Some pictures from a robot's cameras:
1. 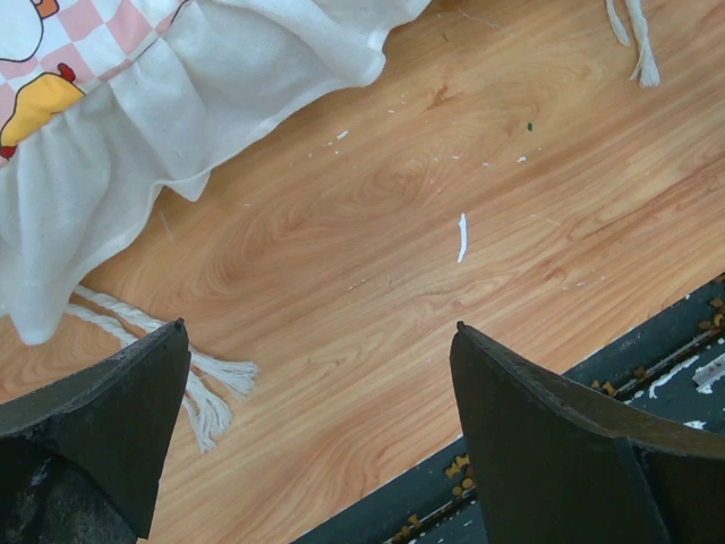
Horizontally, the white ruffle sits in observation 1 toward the left.
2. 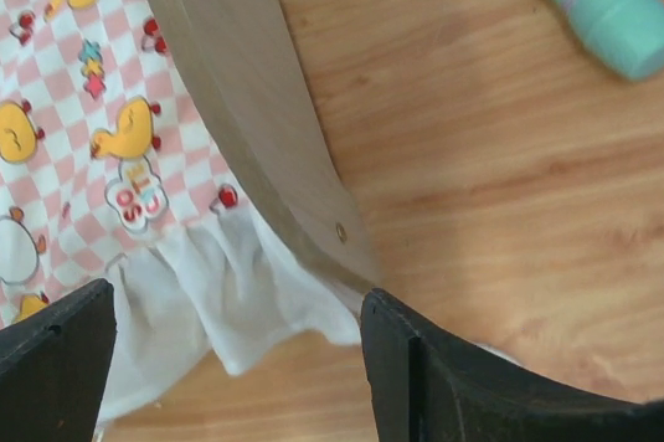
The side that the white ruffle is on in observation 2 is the left.
